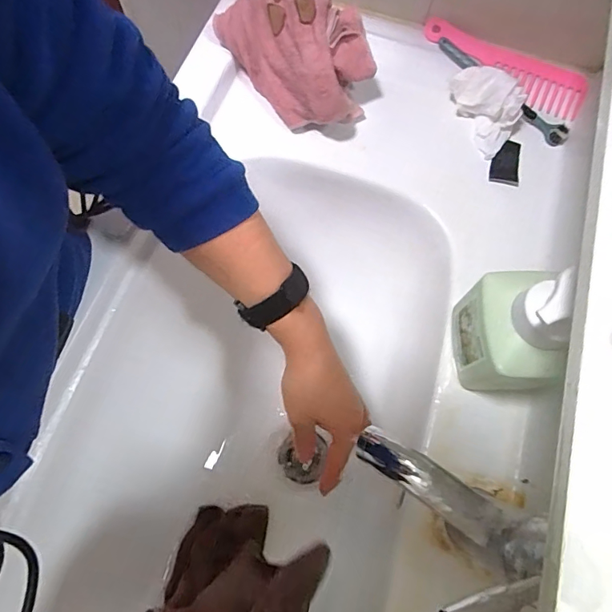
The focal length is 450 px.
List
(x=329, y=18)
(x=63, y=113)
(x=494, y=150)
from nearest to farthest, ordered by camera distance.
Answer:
1. (x=63, y=113)
2. (x=329, y=18)
3. (x=494, y=150)

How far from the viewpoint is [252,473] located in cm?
56.3

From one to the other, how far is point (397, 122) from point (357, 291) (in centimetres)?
22.0

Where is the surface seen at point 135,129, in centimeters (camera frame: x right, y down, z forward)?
(-10.7, -11.3, 27.9)

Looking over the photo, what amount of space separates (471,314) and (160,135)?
0.946 ft

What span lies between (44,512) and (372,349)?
38.1 centimetres

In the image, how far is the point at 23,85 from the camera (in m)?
0.207

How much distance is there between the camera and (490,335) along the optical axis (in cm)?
35.6

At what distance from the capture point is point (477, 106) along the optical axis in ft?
1.678

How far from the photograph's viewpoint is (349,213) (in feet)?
1.793

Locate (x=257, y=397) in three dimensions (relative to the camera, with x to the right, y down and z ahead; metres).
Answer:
(-0.059, 0.110, 0.578)

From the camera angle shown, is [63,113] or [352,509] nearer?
[63,113]

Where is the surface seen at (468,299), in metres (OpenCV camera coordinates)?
(0.146, -0.008, 0.405)

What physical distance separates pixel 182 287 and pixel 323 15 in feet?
1.110

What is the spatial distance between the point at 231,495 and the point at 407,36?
1.958ft

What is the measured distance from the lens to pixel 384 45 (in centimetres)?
54.8

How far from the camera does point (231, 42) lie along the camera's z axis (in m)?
0.515

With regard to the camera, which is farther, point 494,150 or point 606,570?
point 494,150

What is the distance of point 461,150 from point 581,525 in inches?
17.45

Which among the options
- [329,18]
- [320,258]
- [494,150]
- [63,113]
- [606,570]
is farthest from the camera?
[320,258]

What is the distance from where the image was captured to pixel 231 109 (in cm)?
56.9

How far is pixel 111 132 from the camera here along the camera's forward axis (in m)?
0.266
